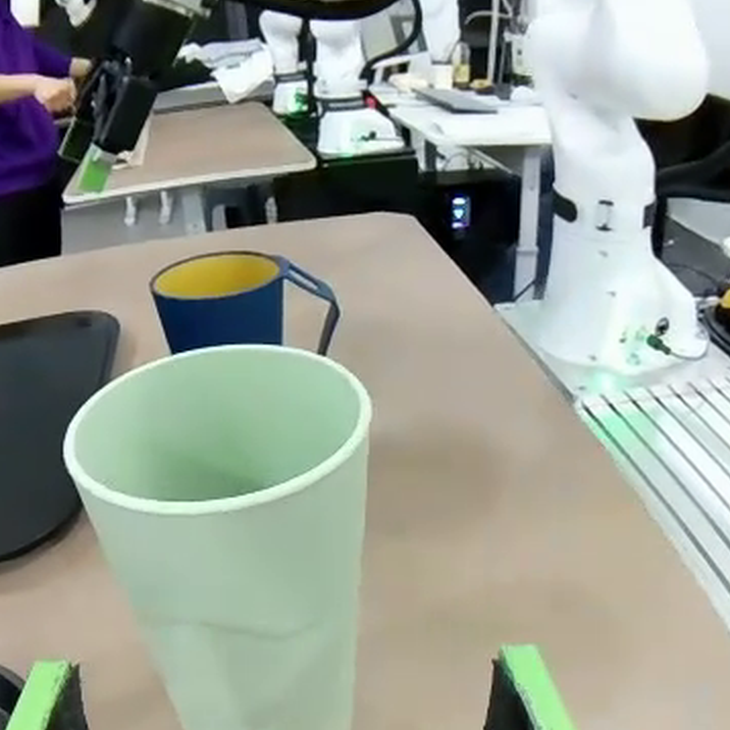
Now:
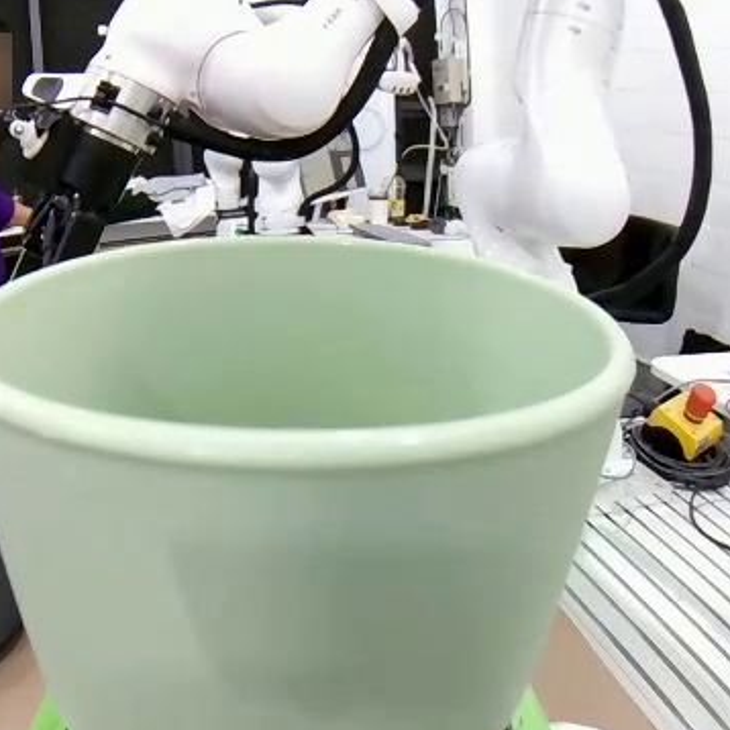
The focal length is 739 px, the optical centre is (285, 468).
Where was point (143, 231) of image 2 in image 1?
[198, 97]
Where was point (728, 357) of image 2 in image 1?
out of view
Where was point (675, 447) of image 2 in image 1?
out of view
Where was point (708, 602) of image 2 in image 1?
out of view
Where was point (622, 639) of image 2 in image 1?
[692, 527]
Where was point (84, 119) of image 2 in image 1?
out of view
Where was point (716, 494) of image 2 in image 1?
out of view
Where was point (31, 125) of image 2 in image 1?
out of view
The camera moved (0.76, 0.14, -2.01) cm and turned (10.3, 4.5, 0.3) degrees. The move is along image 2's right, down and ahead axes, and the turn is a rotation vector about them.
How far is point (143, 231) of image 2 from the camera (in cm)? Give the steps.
Same point in image 1: (198, 97)
Lens distortion: too large to triangulate
Depth ≈ 351.2 cm
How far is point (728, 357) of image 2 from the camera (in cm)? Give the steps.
Same point in image 1: out of view, so can't triangulate
Depth ≈ 113.5 cm
